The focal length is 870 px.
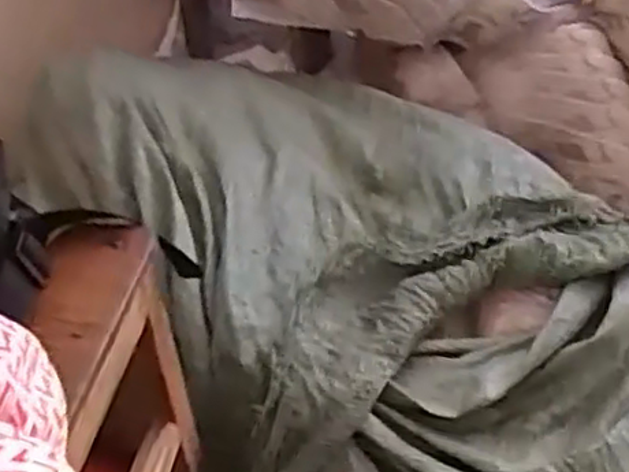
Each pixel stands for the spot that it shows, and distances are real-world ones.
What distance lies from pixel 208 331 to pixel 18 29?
96.4 centimetres

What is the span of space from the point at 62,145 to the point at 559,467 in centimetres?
60.2

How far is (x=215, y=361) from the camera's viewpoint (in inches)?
31.26

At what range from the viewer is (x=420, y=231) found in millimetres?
943

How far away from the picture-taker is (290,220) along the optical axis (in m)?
0.929

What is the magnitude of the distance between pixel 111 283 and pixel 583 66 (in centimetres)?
75.8

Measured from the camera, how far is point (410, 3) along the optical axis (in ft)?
3.545

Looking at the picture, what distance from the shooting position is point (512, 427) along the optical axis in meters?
0.813

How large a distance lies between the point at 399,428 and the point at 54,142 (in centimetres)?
48.0

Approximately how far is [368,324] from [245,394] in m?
0.132

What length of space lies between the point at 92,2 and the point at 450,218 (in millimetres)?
798

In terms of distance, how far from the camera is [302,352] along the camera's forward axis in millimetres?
802

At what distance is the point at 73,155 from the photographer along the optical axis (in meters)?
0.943

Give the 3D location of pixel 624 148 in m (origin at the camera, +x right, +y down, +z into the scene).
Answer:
(0.425, -0.120, 1.142)

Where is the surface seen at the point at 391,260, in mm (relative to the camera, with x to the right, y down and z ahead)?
(80, 25, 885)

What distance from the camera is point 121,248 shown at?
61.9cm

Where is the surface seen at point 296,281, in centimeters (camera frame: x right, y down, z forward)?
(-1.6, 4.5, 87.6)

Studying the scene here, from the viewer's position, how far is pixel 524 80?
3.733 feet
